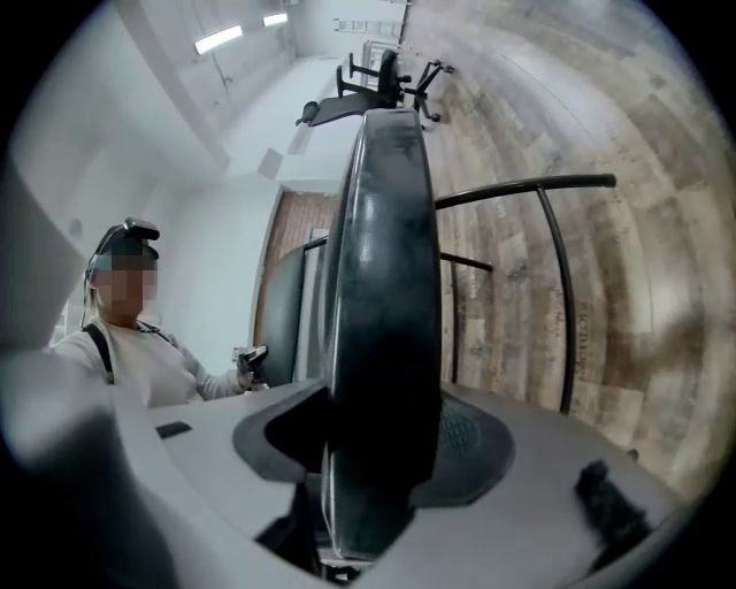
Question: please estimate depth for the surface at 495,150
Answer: I'd say 48.8 centimeters.

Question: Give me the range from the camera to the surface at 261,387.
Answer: Somewhere near 50.3 centimeters.

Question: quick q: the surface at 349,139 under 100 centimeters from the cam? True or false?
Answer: False.

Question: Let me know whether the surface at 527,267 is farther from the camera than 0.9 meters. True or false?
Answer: False.

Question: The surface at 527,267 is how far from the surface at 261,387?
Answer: Roughly 92.4 centimeters.

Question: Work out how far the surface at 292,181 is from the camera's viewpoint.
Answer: 167.4 centimeters, roughly.

